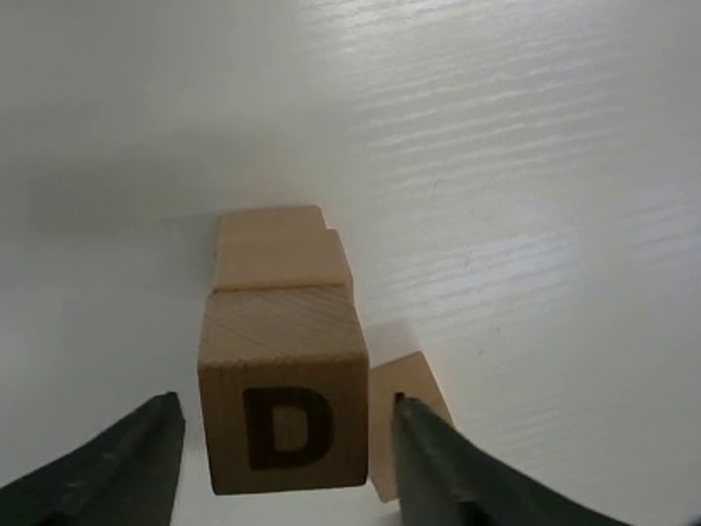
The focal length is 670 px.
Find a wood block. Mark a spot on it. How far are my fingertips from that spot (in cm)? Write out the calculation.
Where the fingertips would meet: pixel (283, 407), depth ≈ 14.9 cm
Wood block: pixel (282, 357), depth ≈ 11.4 cm
Forward = object depth − fingertip depth = 11.4 − 14.9 = -3.5 cm
Right of the fingertips ≈ 0.1 cm
Down from the fingertips ≈ -1.3 cm
Total distance = √(forward² + right² + down²) = √((-3.5)² + 0.1² + (-1.3)²) = 3.7 cm
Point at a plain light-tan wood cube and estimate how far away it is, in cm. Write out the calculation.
Location: (297, 260)
Opposite edges: (217, 261), (344, 258)
Size in pixels = √((344 − 217)² + (261 − 258)²) = 127 px
Physical size ≈ 2.9 cm
Depth = focal length × physical size / size in pixels = 670 × 2.9 / 127 = 15.3 cm
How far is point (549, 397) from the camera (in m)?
0.230
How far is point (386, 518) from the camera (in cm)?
25.0
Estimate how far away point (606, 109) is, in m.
0.186
